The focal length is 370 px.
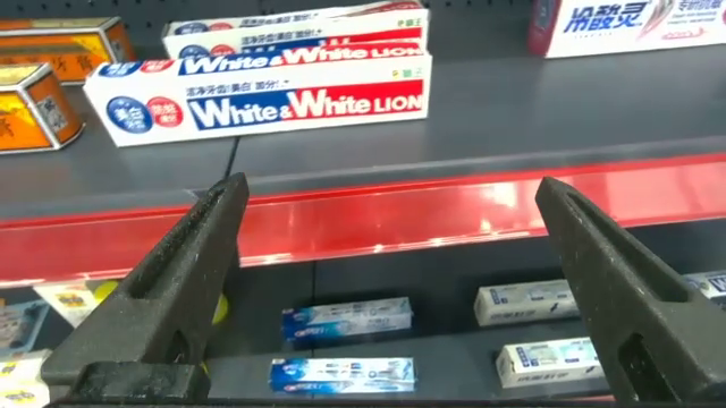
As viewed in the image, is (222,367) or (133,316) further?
(222,367)

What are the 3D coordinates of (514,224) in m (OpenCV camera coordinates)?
(0.086, 0.009, 0.208)

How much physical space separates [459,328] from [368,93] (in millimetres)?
472

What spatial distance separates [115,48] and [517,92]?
12.75 inches

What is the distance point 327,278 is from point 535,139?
1.633ft

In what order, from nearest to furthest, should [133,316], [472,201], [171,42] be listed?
[133,316] < [472,201] < [171,42]

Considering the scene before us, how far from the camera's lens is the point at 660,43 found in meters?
0.33

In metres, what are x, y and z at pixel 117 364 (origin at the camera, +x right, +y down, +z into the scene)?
(-0.043, 0.027, 0.064)

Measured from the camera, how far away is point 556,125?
235 millimetres

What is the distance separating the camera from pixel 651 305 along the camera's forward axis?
0.07 meters

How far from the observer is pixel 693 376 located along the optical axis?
6.5 centimetres

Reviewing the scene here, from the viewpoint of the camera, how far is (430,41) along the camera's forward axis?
0.36 meters

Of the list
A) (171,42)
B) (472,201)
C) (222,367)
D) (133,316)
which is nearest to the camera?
(133,316)

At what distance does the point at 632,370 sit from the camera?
0.264 ft

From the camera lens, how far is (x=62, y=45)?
29.2 centimetres

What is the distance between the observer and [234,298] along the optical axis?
0.64 metres

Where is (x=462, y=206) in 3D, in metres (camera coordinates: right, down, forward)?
(0.055, -0.001, 0.203)

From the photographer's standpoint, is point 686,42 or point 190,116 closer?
point 190,116

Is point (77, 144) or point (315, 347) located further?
point (315, 347)

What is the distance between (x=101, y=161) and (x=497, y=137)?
0.24 meters

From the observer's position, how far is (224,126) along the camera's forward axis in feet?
0.78

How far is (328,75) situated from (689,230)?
805mm

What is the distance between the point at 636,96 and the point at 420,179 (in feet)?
0.60
